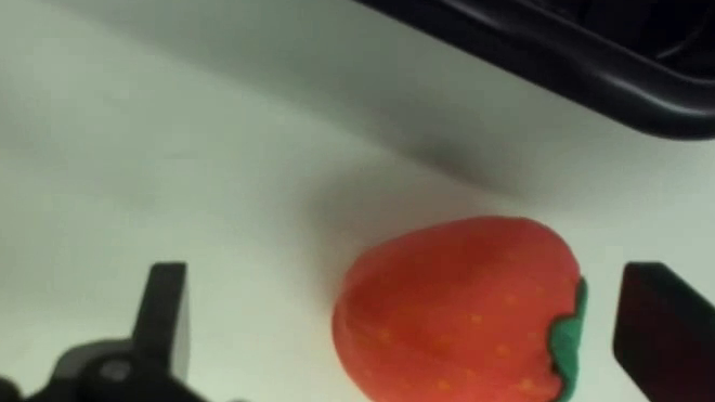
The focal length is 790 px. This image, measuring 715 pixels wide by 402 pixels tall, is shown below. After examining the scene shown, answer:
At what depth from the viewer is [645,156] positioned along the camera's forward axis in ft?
0.694

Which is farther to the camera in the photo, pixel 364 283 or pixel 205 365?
pixel 205 365

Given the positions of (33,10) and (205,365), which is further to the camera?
(205,365)

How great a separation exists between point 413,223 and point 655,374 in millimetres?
69

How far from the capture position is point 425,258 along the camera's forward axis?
17.7 centimetres

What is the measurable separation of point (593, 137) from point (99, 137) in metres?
0.122

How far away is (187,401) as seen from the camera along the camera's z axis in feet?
0.347

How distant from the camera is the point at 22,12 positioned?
177mm

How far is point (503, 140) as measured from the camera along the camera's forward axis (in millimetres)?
204

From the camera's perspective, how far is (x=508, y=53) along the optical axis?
0.167 meters

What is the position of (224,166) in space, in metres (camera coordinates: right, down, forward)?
(-0.033, -0.009, 0.193)

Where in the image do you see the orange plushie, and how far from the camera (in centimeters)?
(452, 331), 16.6 centimeters

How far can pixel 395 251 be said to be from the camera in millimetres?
184

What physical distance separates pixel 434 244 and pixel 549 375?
35 mm

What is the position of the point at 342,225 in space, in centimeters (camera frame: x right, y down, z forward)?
(-0.4, 0.6, 20.1)

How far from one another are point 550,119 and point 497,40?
0.046 meters

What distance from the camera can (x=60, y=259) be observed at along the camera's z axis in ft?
0.624
